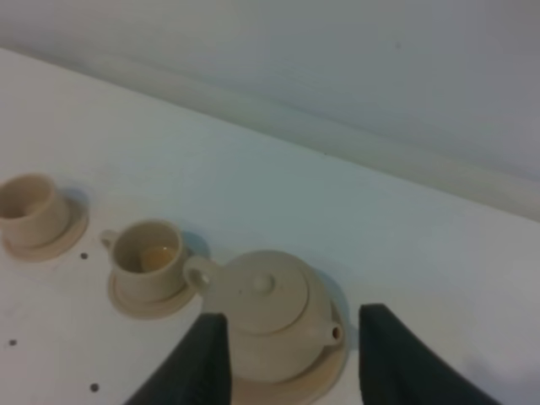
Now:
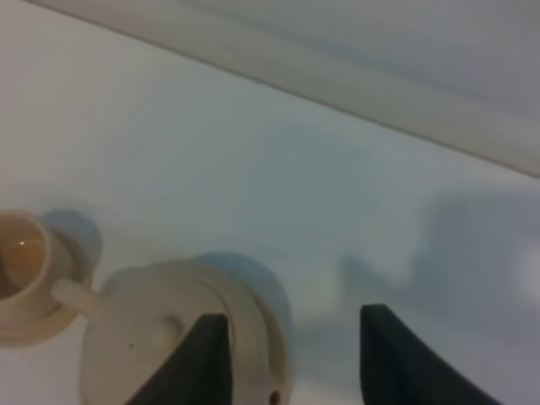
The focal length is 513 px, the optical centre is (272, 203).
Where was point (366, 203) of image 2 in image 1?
[410, 239]
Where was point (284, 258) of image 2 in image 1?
[345, 273]
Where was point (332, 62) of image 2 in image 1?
[384, 143]
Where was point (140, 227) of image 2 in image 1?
[238, 246]
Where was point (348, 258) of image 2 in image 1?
[394, 276]
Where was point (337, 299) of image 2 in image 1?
[386, 304]
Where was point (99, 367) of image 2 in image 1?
[218, 306]
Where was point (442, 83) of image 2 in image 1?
[470, 158]
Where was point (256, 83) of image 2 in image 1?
[327, 155]
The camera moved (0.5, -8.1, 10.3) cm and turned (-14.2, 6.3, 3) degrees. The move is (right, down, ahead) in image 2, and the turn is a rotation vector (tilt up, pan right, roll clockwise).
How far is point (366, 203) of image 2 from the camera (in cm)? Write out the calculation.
Match in image 1: (410, 239)
Lens distortion: small
Corrected for the turn = (410, 239) rotated by (14.2, -6.3, -3) degrees = (351, 106)
Disparity in y = 106 - 203 = -97 px
Pixels from centre = 106 - 203 = -97 px
Depth = (focal length × move down - pixels from centre × move ahead) / disparity = (513 × (-8.1) - (-97) × 10.3) / (-97) = (-4155.3 - (-999.1)) / (-97) = -3156.2 / (-97) = 32.5 cm
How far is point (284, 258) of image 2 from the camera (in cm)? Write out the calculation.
Match in image 1: (345, 273)
Lens distortion: small
Corrected for the turn = (345, 273) rotated by (14.2, -6.3, -3) degrees = (288, 143)
Disparity in y = 143 - 258 = -115 px
Pixels from centre = 143 - 203 = -60 px
Depth = (focal length × move down - pixels from centre × move ahead) / disparity = (513 × (-8.1) - (-60) × 10.3) / (-115) = (-4155.3 - (-618)) / (-115) = -3537.3 / (-115) = 30.8 cm
